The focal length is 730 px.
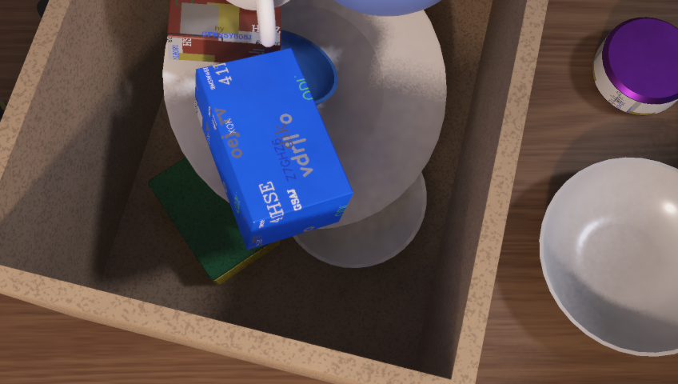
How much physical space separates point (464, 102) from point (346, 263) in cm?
19.1

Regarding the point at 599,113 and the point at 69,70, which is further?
the point at 599,113

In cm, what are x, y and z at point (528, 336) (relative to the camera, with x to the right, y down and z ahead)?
(16.0, 12.1, 61.8)

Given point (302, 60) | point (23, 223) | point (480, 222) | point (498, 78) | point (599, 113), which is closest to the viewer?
point (480, 222)

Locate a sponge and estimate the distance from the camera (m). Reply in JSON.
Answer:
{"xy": [205, 222], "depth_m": 0.605}

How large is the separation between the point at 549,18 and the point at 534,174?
157mm

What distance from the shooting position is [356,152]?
622mm

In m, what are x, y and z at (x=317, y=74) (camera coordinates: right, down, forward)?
(-0.017, -0.095, 0.598)

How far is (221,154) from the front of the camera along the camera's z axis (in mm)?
480

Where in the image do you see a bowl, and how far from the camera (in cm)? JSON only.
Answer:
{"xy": [616, 254], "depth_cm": 63.4}

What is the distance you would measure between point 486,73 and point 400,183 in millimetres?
114

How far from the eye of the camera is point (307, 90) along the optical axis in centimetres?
49.1

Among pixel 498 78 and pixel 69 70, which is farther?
pixel 498 78

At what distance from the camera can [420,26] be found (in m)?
0.624

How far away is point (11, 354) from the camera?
0.610 meters

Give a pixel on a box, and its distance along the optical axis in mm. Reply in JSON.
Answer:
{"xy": [270, 147], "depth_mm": 468}

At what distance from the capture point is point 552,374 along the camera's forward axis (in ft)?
2.000

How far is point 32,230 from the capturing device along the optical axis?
1.564 feet

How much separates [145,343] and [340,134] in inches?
9.43

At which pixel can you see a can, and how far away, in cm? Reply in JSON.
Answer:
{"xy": [639, 66], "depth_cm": 64.8}

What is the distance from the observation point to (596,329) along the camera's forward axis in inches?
23.53
